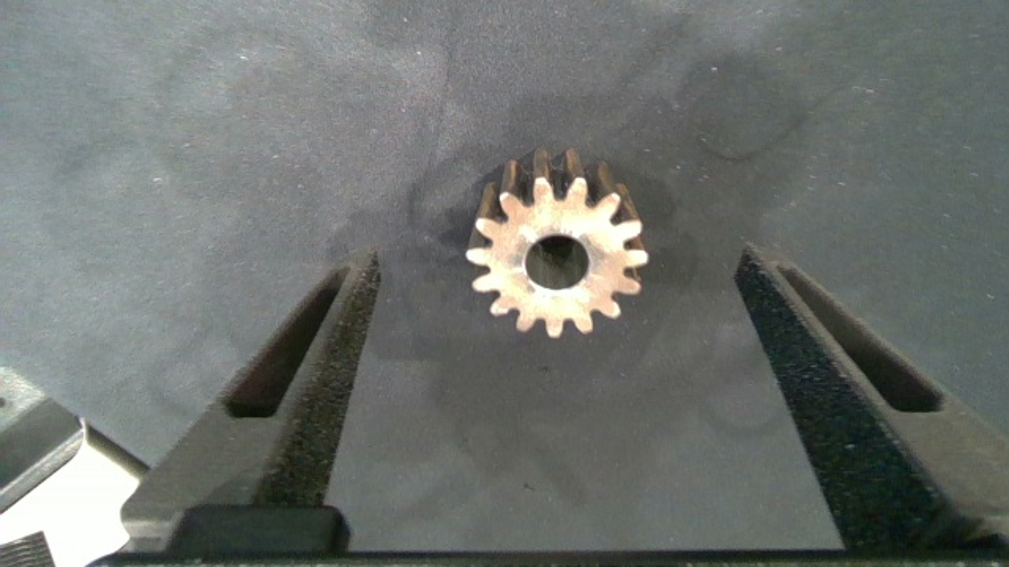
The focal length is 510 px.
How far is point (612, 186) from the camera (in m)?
0.128
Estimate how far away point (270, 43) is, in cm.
12.4
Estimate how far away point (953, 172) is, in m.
0.133
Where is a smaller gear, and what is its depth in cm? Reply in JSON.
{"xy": [558, 262], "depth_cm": 13.2}
